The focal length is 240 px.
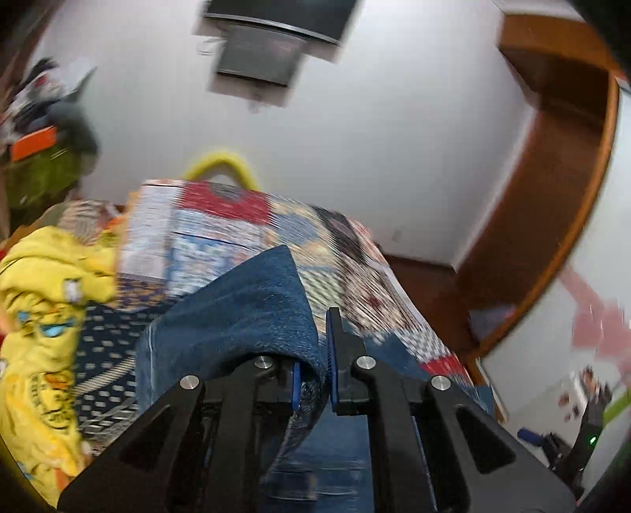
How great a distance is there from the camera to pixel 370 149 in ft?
4.300

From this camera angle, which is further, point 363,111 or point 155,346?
point 363,111

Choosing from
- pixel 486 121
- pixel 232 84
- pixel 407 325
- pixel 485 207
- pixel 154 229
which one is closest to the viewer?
pixel 154 229

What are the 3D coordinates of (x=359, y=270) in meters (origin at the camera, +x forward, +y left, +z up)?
(0.635, -0.118, -0.039)

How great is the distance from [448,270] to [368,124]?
5.456 ft

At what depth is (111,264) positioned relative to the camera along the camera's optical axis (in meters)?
0.334

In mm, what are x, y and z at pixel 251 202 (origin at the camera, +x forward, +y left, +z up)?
(616, 170, 143)

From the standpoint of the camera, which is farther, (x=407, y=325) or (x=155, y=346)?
(x=407, y=325)

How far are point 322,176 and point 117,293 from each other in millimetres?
1235

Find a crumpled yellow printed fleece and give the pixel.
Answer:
(43,315)

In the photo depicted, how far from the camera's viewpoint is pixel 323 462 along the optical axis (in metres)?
0.217

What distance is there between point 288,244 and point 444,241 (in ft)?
6.029

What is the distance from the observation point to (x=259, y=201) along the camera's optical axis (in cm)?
63.3

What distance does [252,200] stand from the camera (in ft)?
2.040

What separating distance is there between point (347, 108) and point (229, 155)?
690 millimetres

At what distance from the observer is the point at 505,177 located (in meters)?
1.582

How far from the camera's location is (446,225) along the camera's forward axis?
182.9cm

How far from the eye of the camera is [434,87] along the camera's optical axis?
1092 mm
